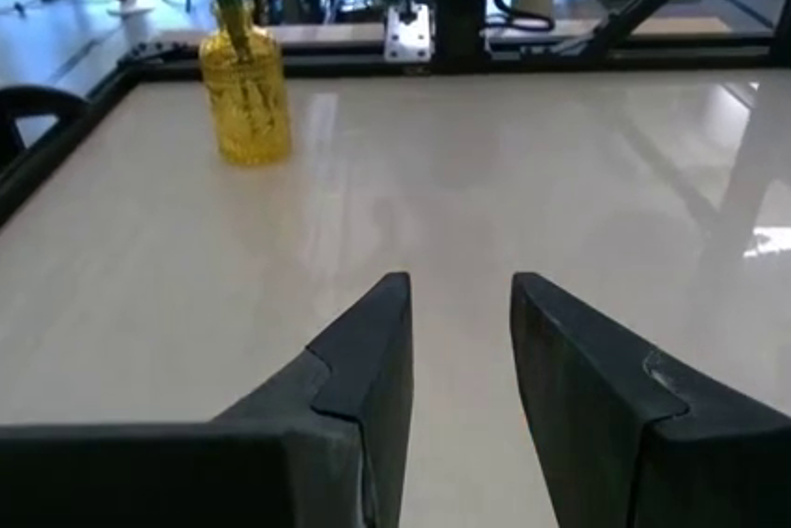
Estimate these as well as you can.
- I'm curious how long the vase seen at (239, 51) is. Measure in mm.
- 130 mm
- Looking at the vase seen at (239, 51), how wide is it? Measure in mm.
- 60 mm
